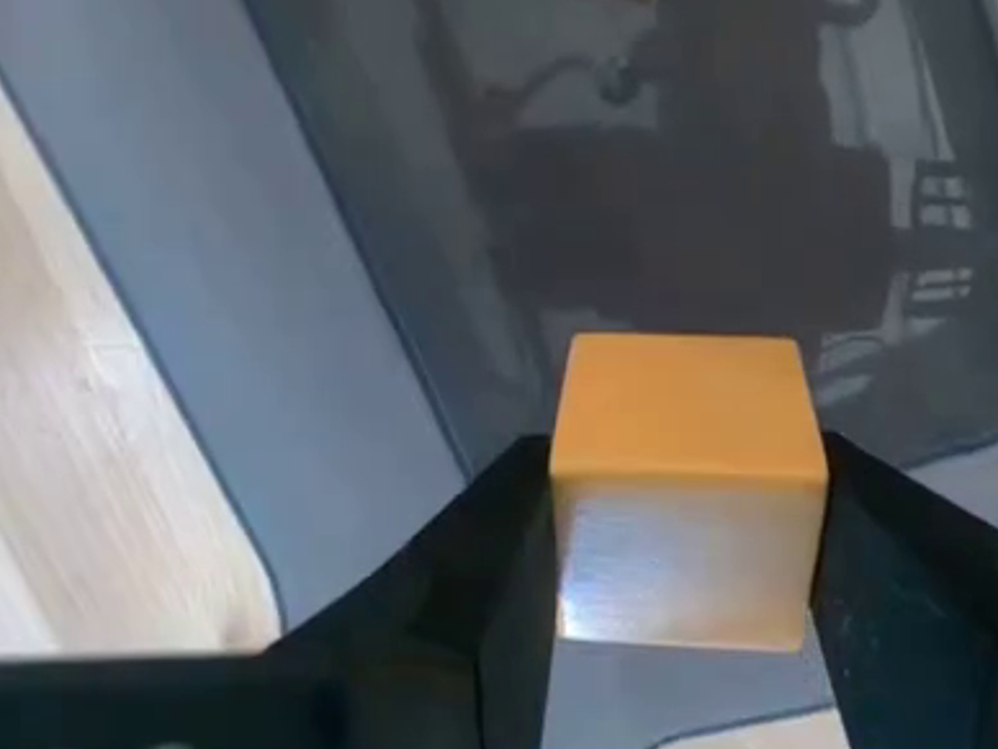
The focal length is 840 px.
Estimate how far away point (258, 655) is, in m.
0.037
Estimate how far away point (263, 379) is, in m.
0.180
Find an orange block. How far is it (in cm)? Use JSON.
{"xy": [690, 482], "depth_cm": 9.1}
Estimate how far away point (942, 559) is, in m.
0.071
